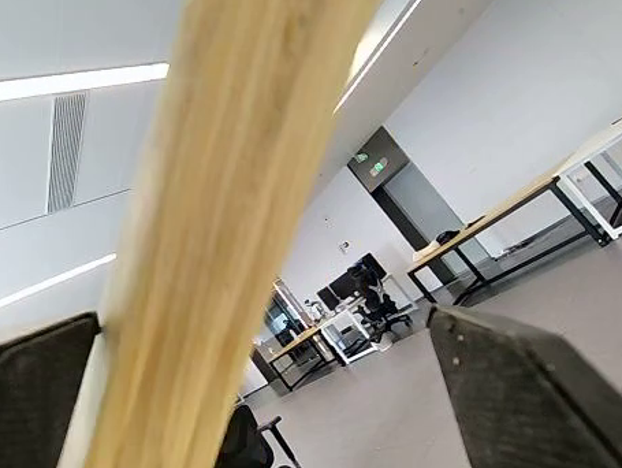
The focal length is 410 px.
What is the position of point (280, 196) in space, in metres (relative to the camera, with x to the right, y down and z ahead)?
(-0.008, -0.009, 0.105)

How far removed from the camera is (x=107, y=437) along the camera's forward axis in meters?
0.09

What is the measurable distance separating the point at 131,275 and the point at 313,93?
0.204 feet

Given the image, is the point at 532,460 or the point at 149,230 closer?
the point at 532,460

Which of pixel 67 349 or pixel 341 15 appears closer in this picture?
pixel 67 349

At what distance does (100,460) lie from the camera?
92 mm

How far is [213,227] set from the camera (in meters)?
0.10

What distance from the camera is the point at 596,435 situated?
55mm

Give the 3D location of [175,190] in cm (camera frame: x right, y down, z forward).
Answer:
(-3.1, -1.0, 9.4)

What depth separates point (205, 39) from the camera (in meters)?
0.10

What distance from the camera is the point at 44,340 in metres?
0.07

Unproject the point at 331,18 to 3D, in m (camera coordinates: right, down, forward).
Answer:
(0.005, -0.052, 0.108)

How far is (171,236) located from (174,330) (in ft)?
0.07

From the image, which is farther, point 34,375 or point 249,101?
point 249,101

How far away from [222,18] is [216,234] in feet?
0.16

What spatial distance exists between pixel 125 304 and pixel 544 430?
86 mm

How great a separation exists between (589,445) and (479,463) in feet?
0.11

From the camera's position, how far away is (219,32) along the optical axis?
0.10m

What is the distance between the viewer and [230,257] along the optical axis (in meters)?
0.10

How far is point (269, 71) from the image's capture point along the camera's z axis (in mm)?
100

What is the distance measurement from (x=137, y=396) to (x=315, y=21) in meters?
0.10
